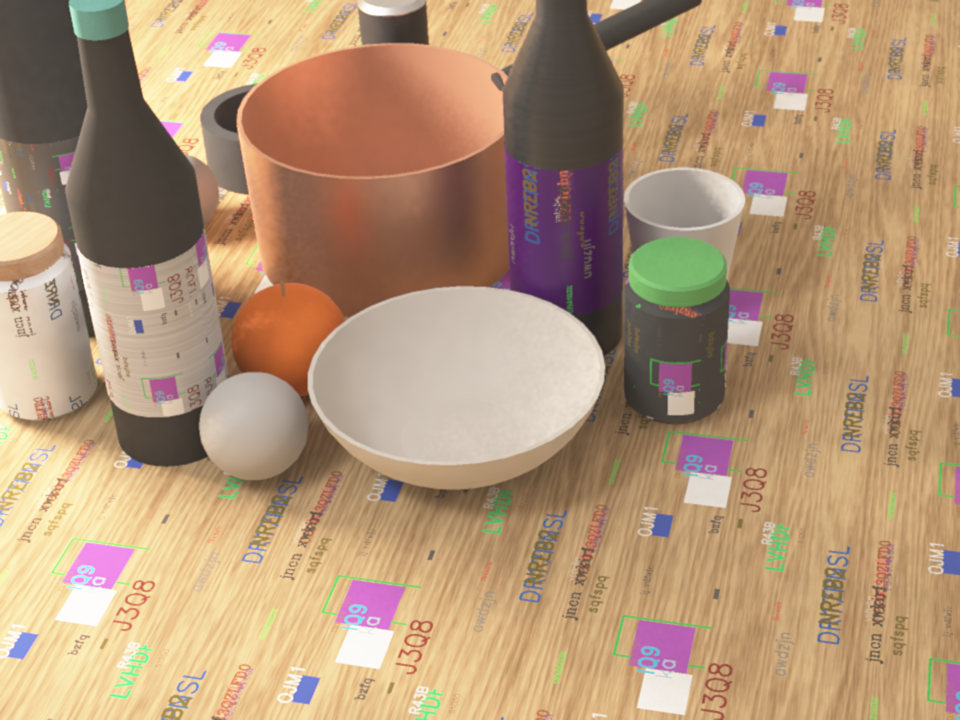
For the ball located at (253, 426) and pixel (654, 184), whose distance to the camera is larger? Pixel (654, 184).
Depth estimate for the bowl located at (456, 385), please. 45.3 in.
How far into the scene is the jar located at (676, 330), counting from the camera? 42.0 in.
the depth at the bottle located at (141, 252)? 39.8 in.
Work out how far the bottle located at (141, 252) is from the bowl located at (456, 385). 9.5 in.
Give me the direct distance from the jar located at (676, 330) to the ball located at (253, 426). 10.3 in.
